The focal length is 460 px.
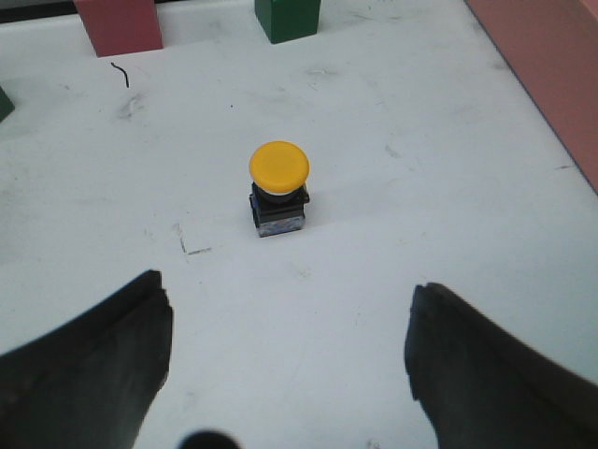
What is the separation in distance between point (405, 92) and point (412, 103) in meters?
0.014

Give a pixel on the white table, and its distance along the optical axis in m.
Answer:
(393, 242), 0.349 m

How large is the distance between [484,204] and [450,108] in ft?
0.328

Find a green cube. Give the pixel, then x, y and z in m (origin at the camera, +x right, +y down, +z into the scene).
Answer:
(287, 18), at (-0.011, -0.170, 0.424)

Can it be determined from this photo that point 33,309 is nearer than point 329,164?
Yes

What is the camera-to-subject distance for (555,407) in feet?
0.214

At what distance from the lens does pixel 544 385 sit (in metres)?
0.070

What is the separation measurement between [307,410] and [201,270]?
0.118 metres

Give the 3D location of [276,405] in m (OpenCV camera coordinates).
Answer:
(-0.015, 0.126, 0.288)

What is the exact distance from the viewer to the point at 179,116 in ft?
1.294

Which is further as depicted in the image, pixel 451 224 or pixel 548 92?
pixel 548 92

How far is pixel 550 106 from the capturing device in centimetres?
40.4

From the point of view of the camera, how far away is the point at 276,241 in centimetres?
34.3

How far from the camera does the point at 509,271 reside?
1.126ft

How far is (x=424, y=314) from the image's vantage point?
10.4cm

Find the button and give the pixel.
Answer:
[279, 188]

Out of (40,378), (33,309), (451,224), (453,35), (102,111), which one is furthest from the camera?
(453,35)

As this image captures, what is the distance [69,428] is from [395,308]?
0.273m

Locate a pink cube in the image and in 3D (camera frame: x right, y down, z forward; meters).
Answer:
(119, 23), at (-0.155, -0.154, 0.396)

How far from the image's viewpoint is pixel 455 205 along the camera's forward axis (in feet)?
1.208

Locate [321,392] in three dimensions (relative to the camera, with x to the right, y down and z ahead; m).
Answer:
(0.014, 0.120, 0.294)
